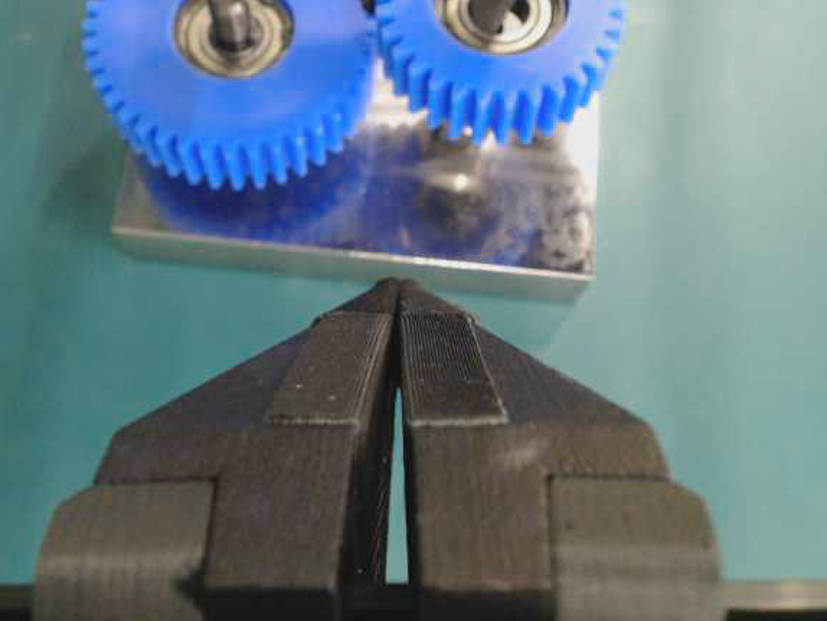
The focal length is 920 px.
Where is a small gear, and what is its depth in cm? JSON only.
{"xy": [519, 79], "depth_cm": 22.2}
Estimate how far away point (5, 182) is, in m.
0.304
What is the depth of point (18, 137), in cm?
30.9
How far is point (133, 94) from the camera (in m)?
0.246
